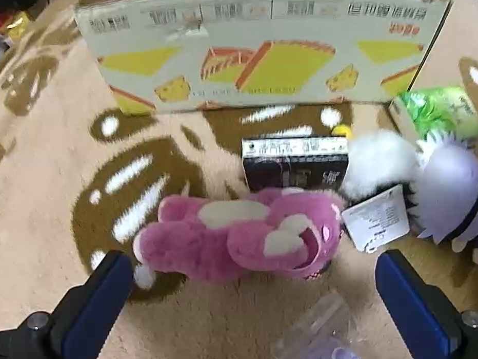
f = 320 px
> Which is narrower in reality: the small purple toy @ x=459, y=206 or the cardboard box @ x=208, y=12? Format: JSON
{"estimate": "small purple toy"}
> Which way across the photo must the pink plush bear @ x=285, y=232 be dragged so that it reaches the small purple toy @ x=459, y=206? Answer right or left. Format: JSON
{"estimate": "right"}
> Going by the image alone, is the pink plush bear @ x=285, y=232 on the right or the left of the cardboard box @ x=208, y=12? Format: JSON
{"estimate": "right"}
> To be placed on the cardboard box @ x=208, y=12, does the small purple toy @ x=459, y=206 have to go down or up in the frame? Format: JSON
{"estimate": "up"}
> Tell me if the pink plush bear @ x=285, y=232 is up or down from the cardboard box @ x=208, y=12 in this photo. Format: JSON
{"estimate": "down"}
